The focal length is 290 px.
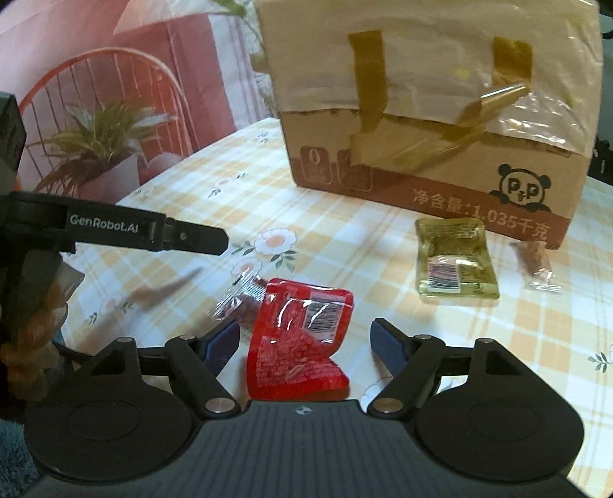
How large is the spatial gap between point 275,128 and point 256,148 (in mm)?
114

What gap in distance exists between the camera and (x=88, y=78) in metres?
0.333

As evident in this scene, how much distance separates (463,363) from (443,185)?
177 mm

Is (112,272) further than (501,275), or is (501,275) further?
(112,272)

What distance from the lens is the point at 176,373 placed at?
69mm

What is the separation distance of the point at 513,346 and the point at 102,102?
656 mm

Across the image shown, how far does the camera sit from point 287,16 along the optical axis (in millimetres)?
185

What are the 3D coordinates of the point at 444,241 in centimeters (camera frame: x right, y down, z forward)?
(11.1, -1.0, 20.7)

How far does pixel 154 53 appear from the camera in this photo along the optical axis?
40.7 cm

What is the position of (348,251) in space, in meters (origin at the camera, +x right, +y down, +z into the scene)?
(0.036, -0.001, 0.228)

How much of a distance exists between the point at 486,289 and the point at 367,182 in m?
0.148

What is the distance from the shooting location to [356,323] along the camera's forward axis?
6.84 inches

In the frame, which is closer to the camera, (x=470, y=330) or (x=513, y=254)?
(x=470, y=330)

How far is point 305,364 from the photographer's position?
5.02 inches

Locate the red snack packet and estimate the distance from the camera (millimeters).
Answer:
(303, 337), 140 millimeters

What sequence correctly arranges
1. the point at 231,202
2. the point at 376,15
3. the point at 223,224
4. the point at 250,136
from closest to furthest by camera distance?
1. the point at 376,15
2. the point at 223,224
3. the point at 231,202
4. the point at 250,136

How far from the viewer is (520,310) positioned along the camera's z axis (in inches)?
5.86

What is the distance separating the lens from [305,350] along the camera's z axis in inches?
5.28
